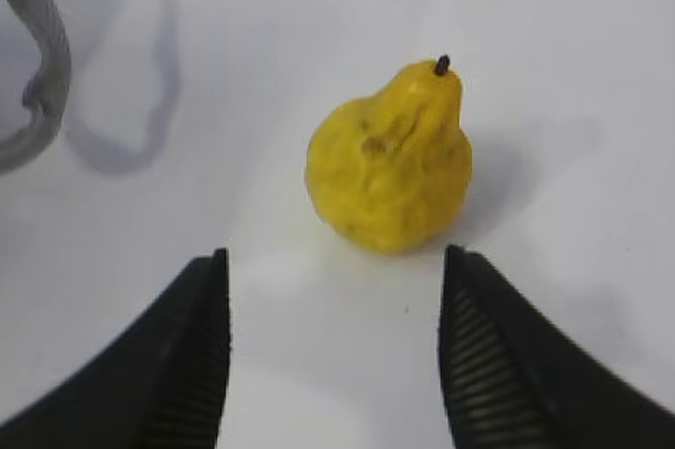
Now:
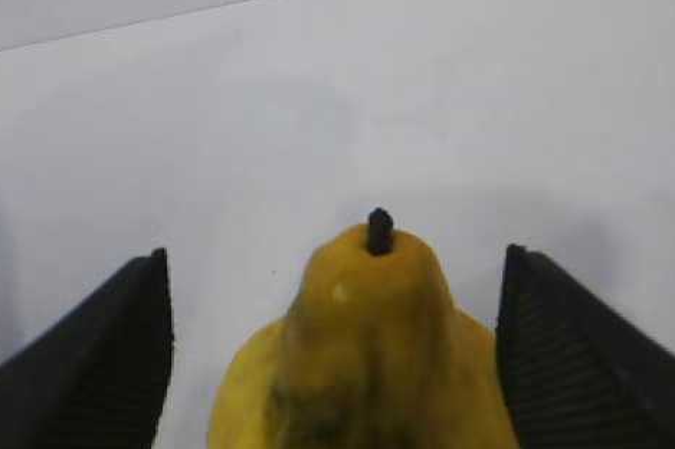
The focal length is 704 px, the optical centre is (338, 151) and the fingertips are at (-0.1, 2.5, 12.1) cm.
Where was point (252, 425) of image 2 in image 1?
[345, 134]
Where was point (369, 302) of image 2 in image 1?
[425, 95]
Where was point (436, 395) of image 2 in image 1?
[435, 148]
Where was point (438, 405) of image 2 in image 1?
[433, 152]
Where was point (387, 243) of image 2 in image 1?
[444, 72]
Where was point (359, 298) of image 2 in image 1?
[421, 91]
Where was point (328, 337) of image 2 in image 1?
[401, 104]
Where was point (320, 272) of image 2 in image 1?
[407, 75]
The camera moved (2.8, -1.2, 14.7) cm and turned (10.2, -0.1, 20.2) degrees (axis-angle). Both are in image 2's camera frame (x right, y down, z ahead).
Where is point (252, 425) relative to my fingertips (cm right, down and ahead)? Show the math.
Match in image 1: (345, 134)
Lens distortion: small
Corrected for the turn = (345, 134) rotated by (-10.2, 0.1, -20.2) degrees = (362, 256)
Parallax in y = 256 - 425 = -169 px
Pixels from centre = 256 - 151 = 105 px
Depth = (focal length * move down - pixels from centre * move ahead) / parallax = (704 * (-1.2) - 105 * 14.7) / (-169) = (-844.8 - 1543.5) / (-169) = -2388.3 / (-169) = 14.1 cm
Right of the camera = (x - centre x) * depth / focal length = (252 - 338) * 14.1 / 704 = -1.7 cm
Down from the camera = (y - centre y) * depth / focal length = (425 - 151) * 14.1 / 704 = 5.5 cm
Offset = (right, down, depth) - fingertips = (-1.7, 5.5, 14.1) - (-0.1, 2.5, 12.1) = (-1.6, 3.0, 2.0) cm
If I closed now, would that point be between the fingertips? no
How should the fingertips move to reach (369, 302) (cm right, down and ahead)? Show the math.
Match in image 1: (425, 95)
Lens distortion: small
Corrected for the turn = (425, 95) rotated by (-10.2, 0.1, -20.2) degrees = (423, 191)
Parallax in y = 191 - 302 = -111 px
Pixels from centre = 191 - 151 = 40 px
Depth = (focal length * move down - pixels from centre * move ahead) / parallax = (704 * (-1.2) - 40 * 14.7) / (-111) = (-844.8 - 588) / (-111) = -1432.8 / (-111) = 12.9 cm
Right of the camera = (x - centre x) * depth / focal length = (369 - 338) * 12.9 / 704 = 0.6 cm
Down from the camera = (y - centre y) * depth / focal length = (302 - 151) * 12.9 / 704 = 2.8 cm
Offset = (right, down, depth) - fingertips = (0.6, 2.8, 12.9) - (-0.1, 2.5, 12.1) = (0.7, 0.3, 0.8) cm
If I closed now, would that point be between the fingertips? maybe
